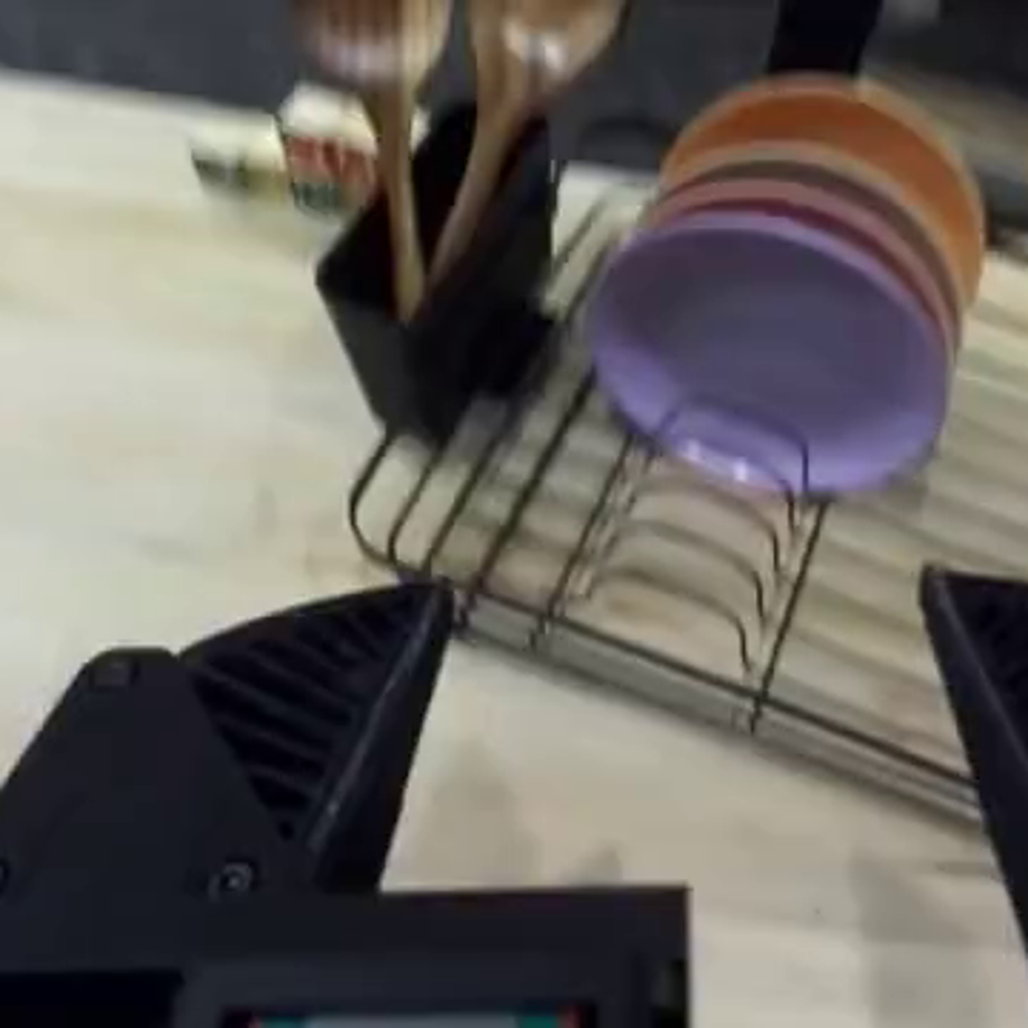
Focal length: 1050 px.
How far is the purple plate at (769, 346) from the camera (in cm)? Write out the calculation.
Real span: about 17.3 cm
Opposite edges: (601, 277), (936, 429)
Span in the image = sqrt((936 - 601)^2 + (429 - 277)^2) = 368 px
Depth = focal length * real span / span in the image = 1050 * 17.3 / 368 = 49.4 cm
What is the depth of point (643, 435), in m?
0.58
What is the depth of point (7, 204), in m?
0.63
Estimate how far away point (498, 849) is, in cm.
46.2
